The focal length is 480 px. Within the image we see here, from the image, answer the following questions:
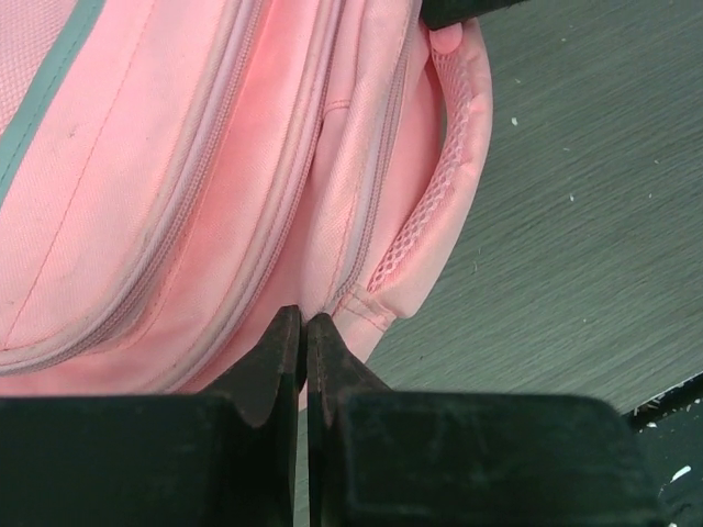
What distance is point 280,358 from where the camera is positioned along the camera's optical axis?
3.88 inches

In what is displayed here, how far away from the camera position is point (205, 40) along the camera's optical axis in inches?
5.76

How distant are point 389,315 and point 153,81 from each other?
113 millimetres

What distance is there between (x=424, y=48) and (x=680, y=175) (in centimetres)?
22.4

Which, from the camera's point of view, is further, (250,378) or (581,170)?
(581,170)

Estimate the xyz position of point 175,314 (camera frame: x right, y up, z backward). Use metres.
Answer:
(-0.053, -0.015, -0.139)

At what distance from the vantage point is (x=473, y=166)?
18.5cm

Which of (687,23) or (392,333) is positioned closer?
(392,333)

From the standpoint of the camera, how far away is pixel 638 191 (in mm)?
321

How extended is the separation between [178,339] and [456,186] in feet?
0.365

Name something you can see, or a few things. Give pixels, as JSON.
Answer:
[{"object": "mesh side pocket", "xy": [442, 181]}]

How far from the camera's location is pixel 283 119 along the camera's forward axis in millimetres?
148

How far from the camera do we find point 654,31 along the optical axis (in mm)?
342

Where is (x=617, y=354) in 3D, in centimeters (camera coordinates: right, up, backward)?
(16.1, -5.5, -30.2)

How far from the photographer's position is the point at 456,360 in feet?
0.968

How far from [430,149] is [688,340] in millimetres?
225

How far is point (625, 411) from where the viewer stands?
29.5 cm

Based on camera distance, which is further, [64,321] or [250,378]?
[64,321]
